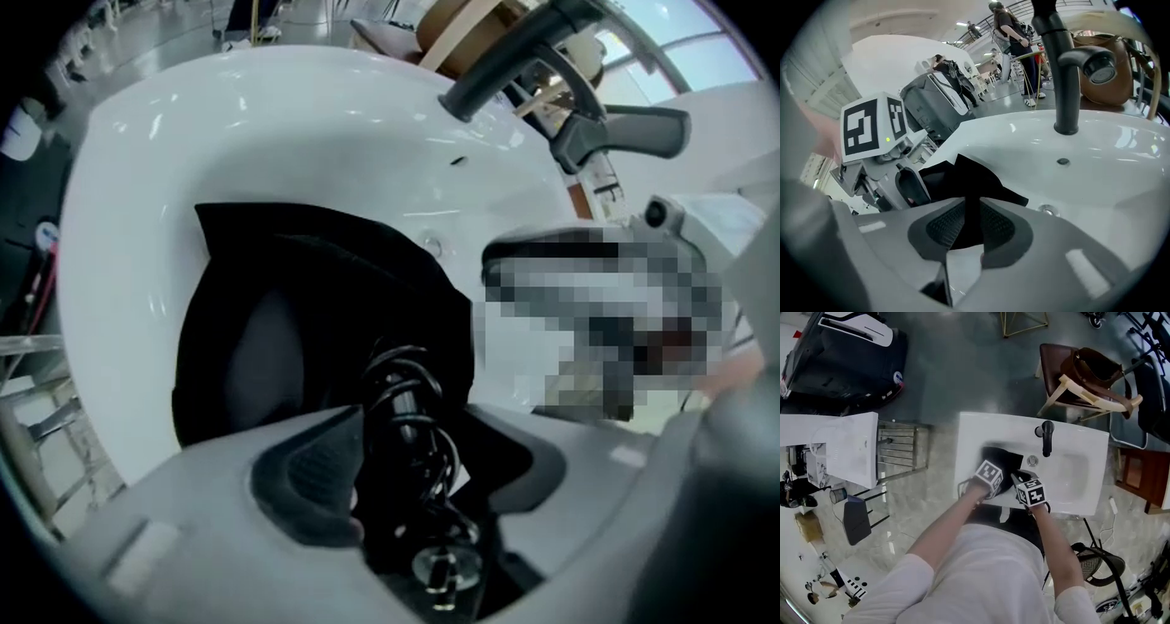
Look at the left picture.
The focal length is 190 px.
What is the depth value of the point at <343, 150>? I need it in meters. 0.122 m
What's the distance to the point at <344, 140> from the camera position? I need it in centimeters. 11.4 cm
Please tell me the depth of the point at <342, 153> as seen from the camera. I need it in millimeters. 124 mm
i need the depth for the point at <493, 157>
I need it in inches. 7.5 in
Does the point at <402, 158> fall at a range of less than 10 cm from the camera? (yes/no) No
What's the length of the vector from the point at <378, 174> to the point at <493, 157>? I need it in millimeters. 170 mm
